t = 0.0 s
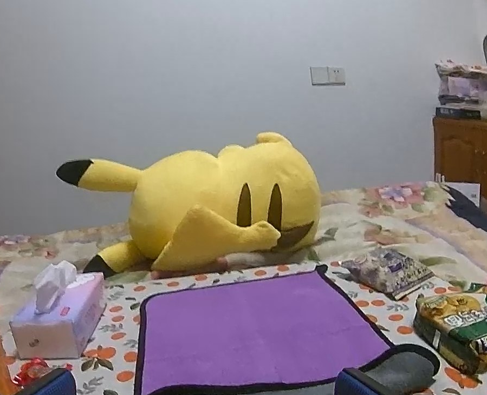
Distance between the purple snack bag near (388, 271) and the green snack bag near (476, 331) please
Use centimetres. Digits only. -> 21.3
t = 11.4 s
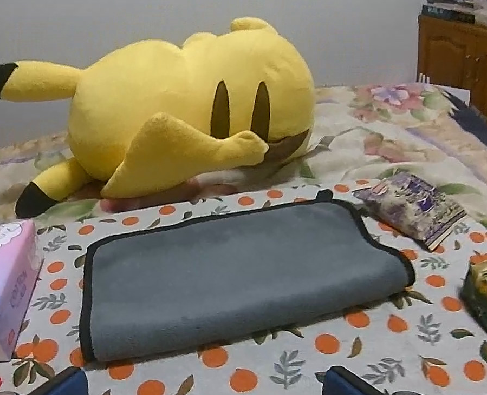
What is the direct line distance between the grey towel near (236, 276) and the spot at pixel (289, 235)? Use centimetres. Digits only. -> 9.3
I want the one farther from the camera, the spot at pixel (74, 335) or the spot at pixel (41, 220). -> spot at pixel (41, 220)
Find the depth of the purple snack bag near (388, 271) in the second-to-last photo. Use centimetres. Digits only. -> 58.7
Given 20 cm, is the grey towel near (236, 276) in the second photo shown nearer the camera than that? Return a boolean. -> False
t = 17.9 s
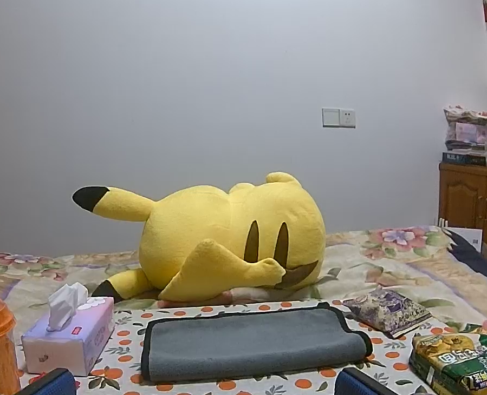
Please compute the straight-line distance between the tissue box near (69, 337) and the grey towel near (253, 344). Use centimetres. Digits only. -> 24.7
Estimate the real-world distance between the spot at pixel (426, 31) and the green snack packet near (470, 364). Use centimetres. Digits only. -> 205.6
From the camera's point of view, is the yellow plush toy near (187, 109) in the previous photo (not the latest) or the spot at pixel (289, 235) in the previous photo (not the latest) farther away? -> yellow plush toy near (187, 109) in the previous photo (not the latest)
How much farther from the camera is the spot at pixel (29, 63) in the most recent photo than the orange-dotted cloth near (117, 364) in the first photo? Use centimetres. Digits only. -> 125.3
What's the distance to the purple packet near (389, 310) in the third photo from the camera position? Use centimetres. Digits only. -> 59.8
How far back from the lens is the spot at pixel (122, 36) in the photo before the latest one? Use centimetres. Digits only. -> 145.6
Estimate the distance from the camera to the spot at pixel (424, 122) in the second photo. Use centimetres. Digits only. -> 87.4
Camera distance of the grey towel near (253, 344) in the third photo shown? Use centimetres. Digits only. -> 52.5
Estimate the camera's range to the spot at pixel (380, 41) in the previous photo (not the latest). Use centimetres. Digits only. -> 173.4
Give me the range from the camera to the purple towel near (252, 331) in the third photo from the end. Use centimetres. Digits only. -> 48.3
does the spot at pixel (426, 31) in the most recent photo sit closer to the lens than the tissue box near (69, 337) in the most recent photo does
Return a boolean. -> False
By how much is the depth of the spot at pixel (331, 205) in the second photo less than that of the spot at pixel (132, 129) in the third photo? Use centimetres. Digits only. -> 130.6
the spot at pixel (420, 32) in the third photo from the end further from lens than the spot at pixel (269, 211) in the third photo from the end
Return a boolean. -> True
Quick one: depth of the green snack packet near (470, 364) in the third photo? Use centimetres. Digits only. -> 39.4
